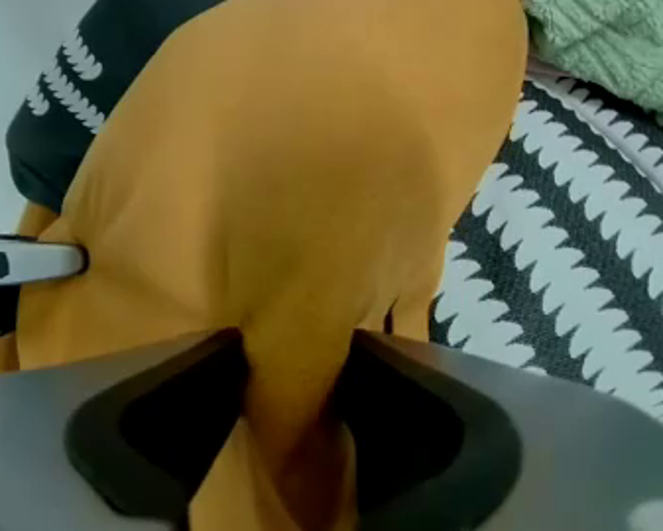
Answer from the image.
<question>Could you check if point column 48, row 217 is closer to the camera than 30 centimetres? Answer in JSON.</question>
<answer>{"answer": false}</answer>
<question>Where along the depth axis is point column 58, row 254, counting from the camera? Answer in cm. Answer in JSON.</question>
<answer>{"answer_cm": 17.2}</answer>
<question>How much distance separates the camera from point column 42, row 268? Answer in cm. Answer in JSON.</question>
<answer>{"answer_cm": 16.2}</answer>
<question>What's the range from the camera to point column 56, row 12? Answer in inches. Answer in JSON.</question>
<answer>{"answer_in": 9.3}</answer>
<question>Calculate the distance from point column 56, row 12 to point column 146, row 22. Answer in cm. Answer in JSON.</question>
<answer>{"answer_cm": 18.5}</answer>
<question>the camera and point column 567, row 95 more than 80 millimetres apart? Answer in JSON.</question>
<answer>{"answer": true}</answer>
